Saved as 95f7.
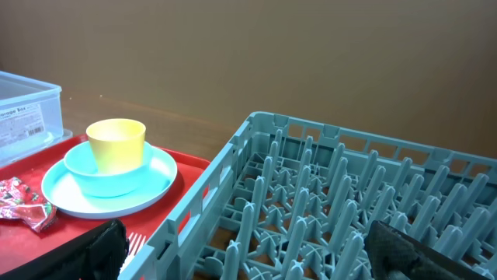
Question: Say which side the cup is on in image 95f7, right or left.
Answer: left

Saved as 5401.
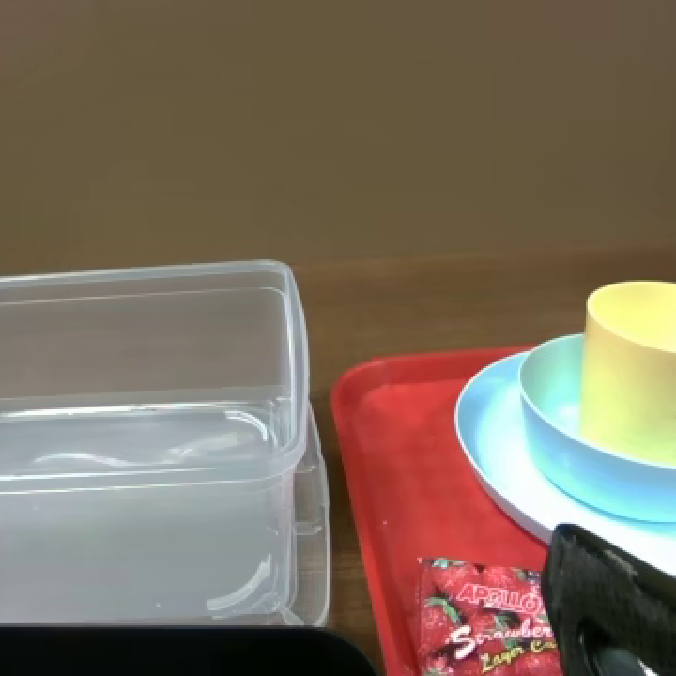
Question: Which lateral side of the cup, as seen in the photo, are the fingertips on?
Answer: left

